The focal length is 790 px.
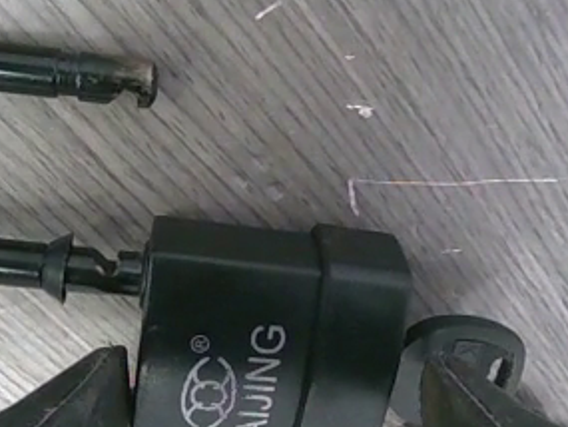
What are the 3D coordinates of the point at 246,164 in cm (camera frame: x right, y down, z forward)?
(-0.7, -0.9, 15.2)

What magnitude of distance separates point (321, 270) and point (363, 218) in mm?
27

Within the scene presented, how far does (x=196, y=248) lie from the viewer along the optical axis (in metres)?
0.14

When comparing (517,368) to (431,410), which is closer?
(431,410)

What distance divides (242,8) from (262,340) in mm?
58

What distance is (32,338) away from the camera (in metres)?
0.16

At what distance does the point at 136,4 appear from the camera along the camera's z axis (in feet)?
0.45

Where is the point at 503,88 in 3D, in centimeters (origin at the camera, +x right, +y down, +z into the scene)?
(4.3, -2.4, 15.4)

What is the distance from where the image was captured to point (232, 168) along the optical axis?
0.498 ft

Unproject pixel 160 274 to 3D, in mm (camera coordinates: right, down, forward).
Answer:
(-21, 10, 133)

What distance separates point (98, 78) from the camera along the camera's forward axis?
133 mm

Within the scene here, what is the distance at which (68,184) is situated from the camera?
0.15 metres

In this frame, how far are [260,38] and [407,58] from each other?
0.03m

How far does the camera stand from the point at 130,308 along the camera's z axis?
16.1 centimetres

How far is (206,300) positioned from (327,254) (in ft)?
0.08

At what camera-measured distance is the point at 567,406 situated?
0.19 m

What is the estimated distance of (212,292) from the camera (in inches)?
5.32

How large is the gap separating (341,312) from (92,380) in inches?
1.75

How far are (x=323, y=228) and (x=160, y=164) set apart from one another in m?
0.03
